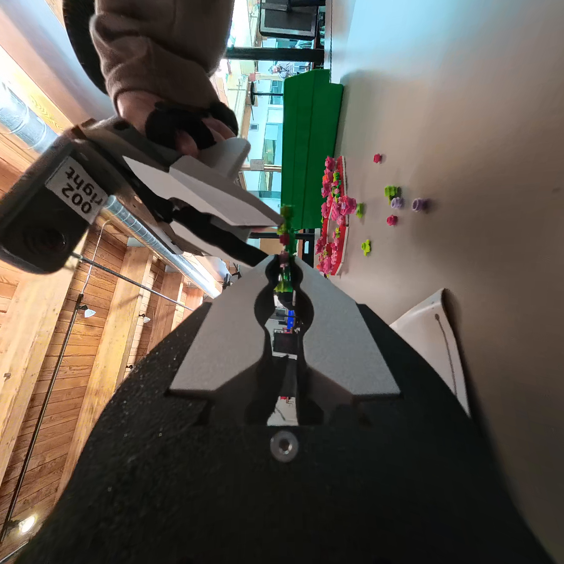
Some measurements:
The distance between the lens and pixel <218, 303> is 0.095 m.
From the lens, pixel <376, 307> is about 0.193 m away.
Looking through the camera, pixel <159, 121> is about 0.158 m away.
